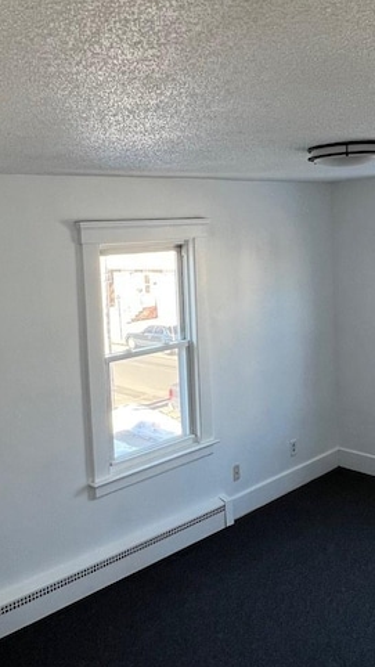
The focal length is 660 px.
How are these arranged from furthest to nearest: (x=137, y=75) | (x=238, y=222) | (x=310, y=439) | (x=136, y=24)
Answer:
(x=310, y=439)
(x=238, y=222)
(x=137, y=75)
(x=136, y=24)

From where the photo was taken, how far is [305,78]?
5.17 feet

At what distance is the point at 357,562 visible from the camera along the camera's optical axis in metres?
4.27

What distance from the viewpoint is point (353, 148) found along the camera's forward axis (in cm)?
290

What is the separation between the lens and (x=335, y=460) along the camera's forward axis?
228 inches

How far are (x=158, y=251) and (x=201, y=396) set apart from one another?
103 centimetres

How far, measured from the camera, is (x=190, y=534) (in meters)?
4.50

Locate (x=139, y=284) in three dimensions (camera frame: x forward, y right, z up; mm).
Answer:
(4169, -312, 326)

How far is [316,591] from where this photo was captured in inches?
156

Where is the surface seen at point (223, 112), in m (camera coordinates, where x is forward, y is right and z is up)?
(1.99, 0.11, 0.68)

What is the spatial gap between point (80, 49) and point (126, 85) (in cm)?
33

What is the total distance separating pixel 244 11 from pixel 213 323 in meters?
3.53

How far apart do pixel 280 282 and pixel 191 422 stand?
52.0 inches

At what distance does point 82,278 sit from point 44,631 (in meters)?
1.92

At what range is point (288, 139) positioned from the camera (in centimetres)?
267

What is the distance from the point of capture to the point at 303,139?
2.68 meters

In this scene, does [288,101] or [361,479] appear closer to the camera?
[288,101]

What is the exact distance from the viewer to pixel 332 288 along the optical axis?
558 cm

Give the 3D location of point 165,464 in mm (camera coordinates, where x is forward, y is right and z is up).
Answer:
(4302, -149, -829)

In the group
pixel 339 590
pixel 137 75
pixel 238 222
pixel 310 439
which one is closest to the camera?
pixel 137 75

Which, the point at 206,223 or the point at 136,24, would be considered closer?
the point at 136,24

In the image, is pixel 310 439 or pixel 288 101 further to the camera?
pixel 310 439

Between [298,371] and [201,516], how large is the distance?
57.2 inches
